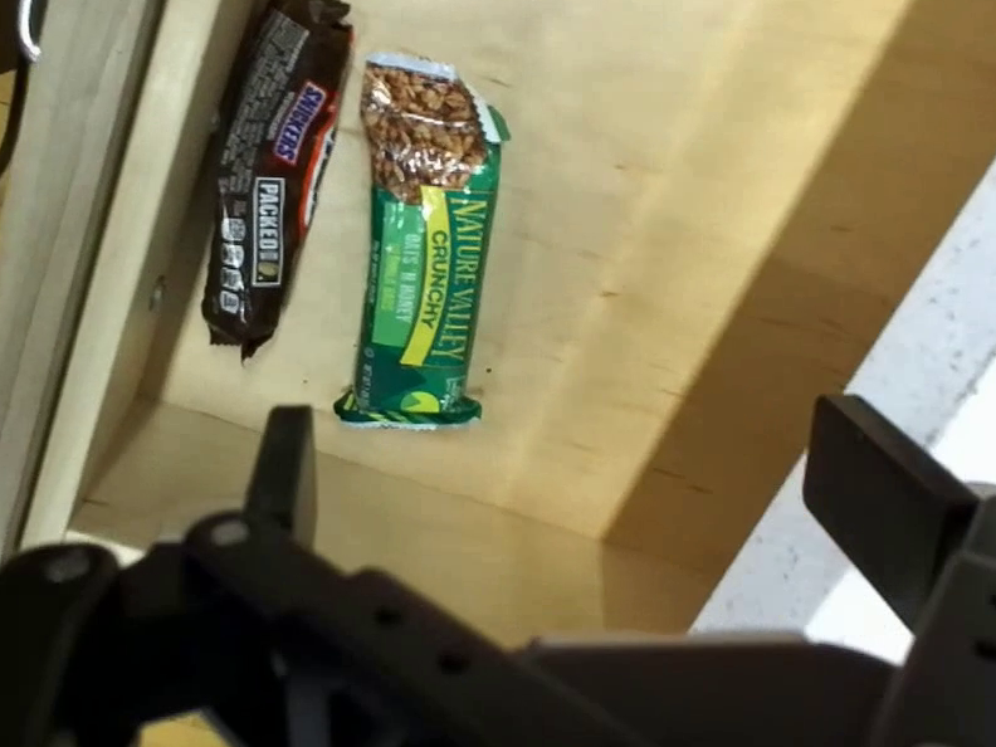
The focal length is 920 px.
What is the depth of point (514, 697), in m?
0.077
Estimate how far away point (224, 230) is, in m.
0.303
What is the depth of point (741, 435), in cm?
36.8
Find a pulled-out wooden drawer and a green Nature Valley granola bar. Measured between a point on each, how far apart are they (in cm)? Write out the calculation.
Pulled-out wooden drawer: at (758, 58), depth ≈ 31.1 cm
Green Nature Valley granola bar: at (434, 127), depth ≈ 30.6 cm
Offset in the image plane ≈ 11.3 cm
Depth offset = 31.1 − 30.6 = 0.5 cm
Distance = √(offset in the image plane² + depth offset²) = √(11.3² + 0.5²) = 11.3 cm
